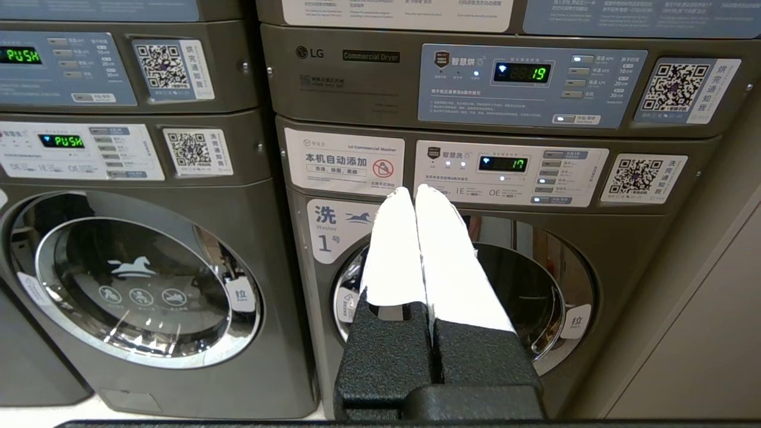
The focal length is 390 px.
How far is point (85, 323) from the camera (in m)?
0.92
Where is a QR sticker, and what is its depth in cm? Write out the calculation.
Location: (678, 79)
Endpoints: (675, 111), (676, 64)
Size in pixels = √((676 - 675)² + (111 - 64)²) = 47 px
True size ≈ 6.4 cm
Distance from the camera = focal length × true size / size in pixels = 390 × 6.4 / 47 = 53.1 cm
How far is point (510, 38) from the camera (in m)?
0.47
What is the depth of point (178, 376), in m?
1.03
